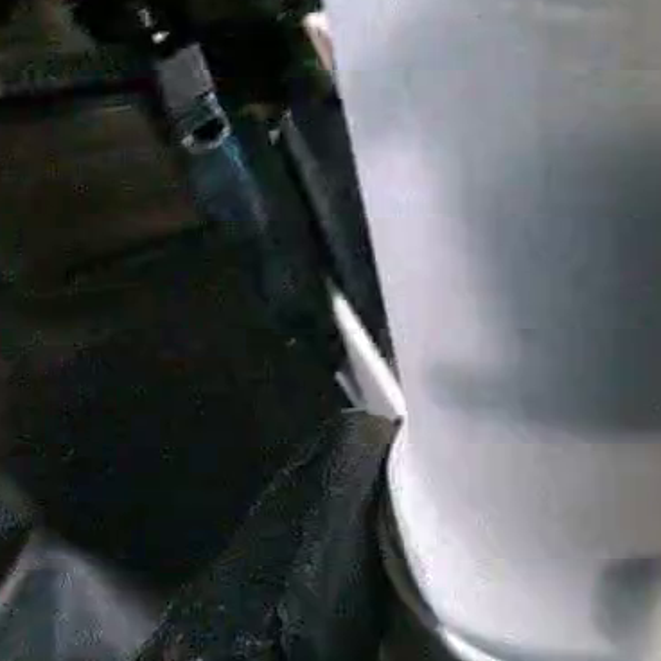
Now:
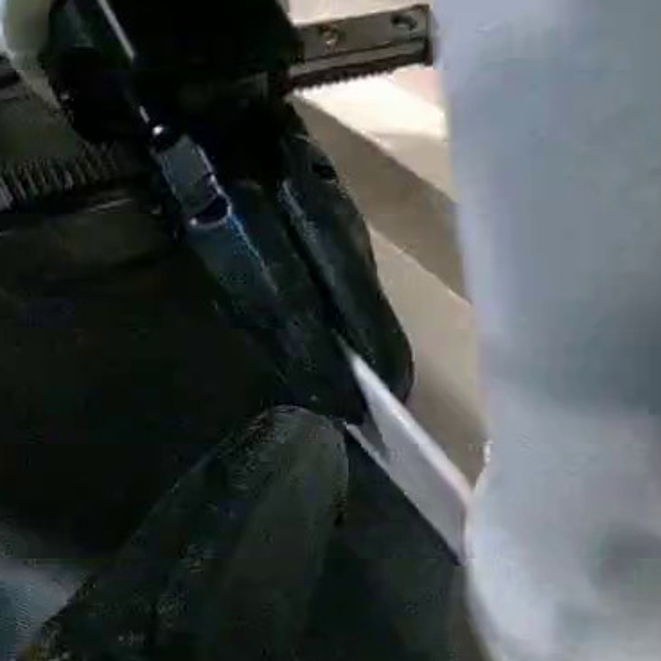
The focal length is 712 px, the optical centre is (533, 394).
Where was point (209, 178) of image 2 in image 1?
[208, 95]
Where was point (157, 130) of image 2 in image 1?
[158, 36]
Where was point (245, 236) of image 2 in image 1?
[239, 163]
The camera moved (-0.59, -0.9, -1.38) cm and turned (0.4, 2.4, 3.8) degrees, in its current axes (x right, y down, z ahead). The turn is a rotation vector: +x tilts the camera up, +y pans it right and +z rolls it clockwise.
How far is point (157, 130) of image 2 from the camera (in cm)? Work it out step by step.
Same point in image 1: (158, 36)
Lens distortion: small
Corrected for the turn = (158, 36) rotated by (-0.4, -2.4, -3.8) degrees = (97, 61)
Parallax in y = 61 − 130 = -69 px
Pixels from centre = 61 − 394 = -333 px
Depth = (focal length × move down − pixels from centre × move ahead) ÷ parallax = (712 × (-0.9) − (-333) × (-1.38)) ÷ (-69) = (-640.8 − 459.54) ÷ (-69) = -1100.34 ÷ (-69) = 15.9 cm
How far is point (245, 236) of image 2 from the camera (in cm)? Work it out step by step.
Same point in image 1: (239, 163)
Lens distortion: small
Corrected for the turn = (239, 163) rotated by (-0.4, -2.4, -3.8) degrees = (189, 185)
Parallax in x = 189 − 245 = -56 px
Pixels from centre = 189 − 533 = -344 px
Depth = (focal length × move right − pixels from centre × move ahead) ÷ parallax = (712 × (-0.59) − (-344) × (-1.38)) ÷ (-56) = (-420.08 − 474.72) ÷ (-56) = -894.8 ÷ (-56) = 16.0 cm
